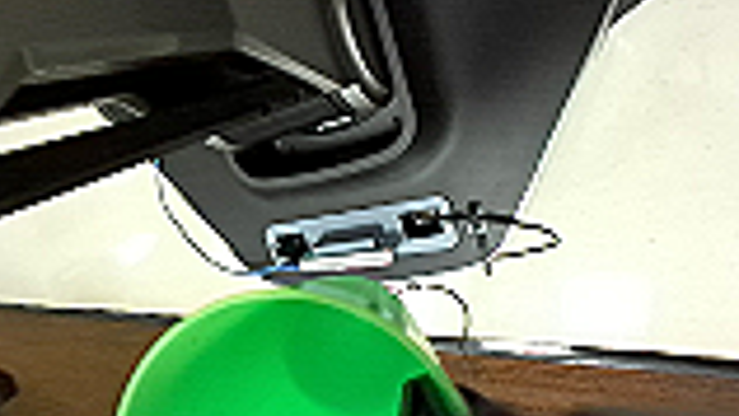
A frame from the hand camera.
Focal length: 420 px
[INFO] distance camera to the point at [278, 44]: 26.2cm
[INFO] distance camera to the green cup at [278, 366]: 17.3cm
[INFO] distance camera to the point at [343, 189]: 43.5cm
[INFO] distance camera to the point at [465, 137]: 36.8cm
